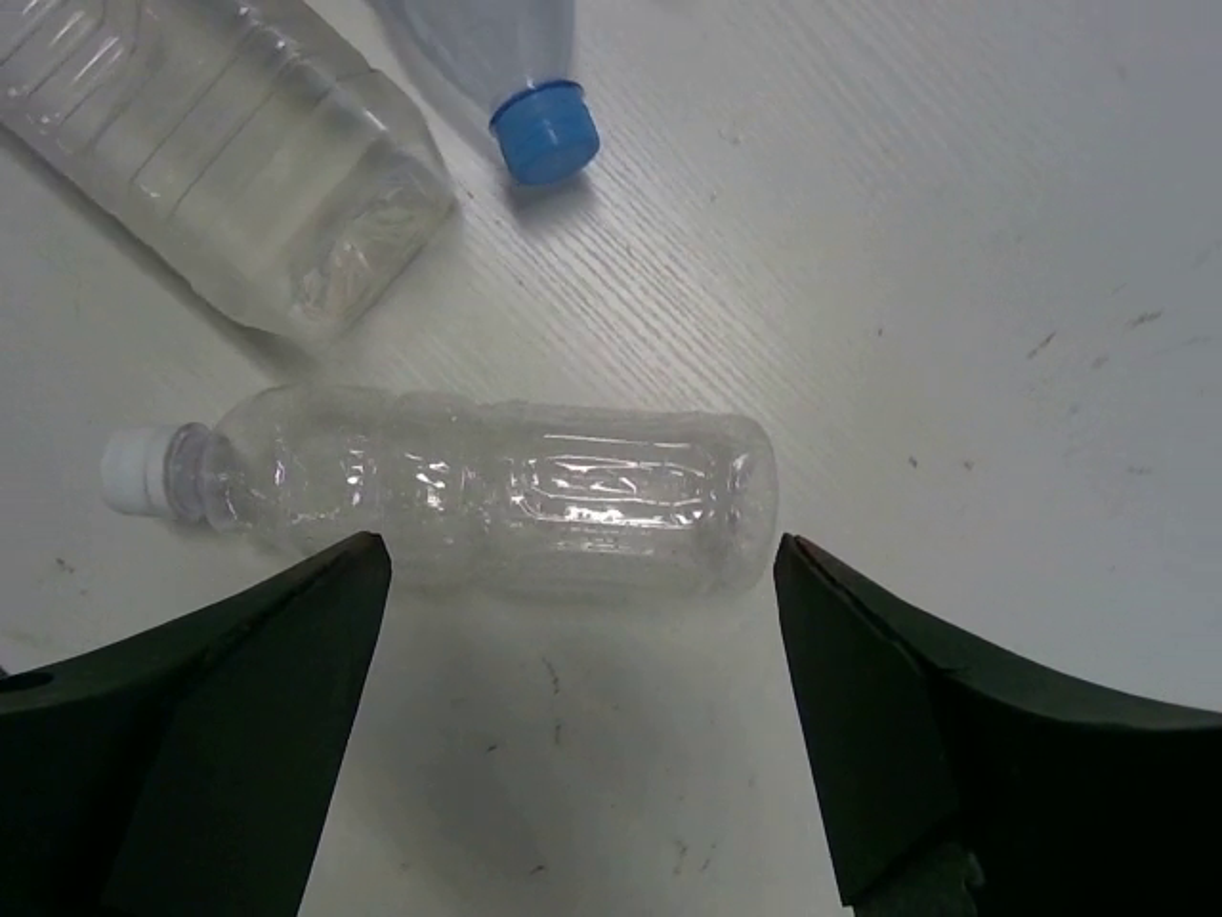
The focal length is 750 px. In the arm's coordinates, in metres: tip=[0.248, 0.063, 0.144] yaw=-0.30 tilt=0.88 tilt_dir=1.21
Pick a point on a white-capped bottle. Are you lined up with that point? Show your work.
White-capped bottle: pixel (506, 488)
Going straight down, the gripper lands at: (570, 511)
Gap right in the picture: about -0.024 m
Gap up in the picture: about 0.008 m
Picture right, in the arm's axes = (cos(yaw), sin(yaw)) = (cos(-0.30), sin(-0.30)) = (0.955, -0.296)
Picture up, in the arm's axes = (-sin(yaw), cos(yaw)) = (0.296, 0.955)
Move = gap right * picture right + gap up * picture up = -0.024 * (0.955, -0.296) + 0.008 * (0.296, 0.955) = (-0.021, 0.015) m
Goal = tip + move = (0.248, 0.063) + (-0.021, 0.015) = (0.227, 0.078) m
Distance to move = sqrt((-0.021)^2 + 0.015^2) = 0.026 m
Lined up (within 0.02 m)? 0.026 >= 0.02, so no
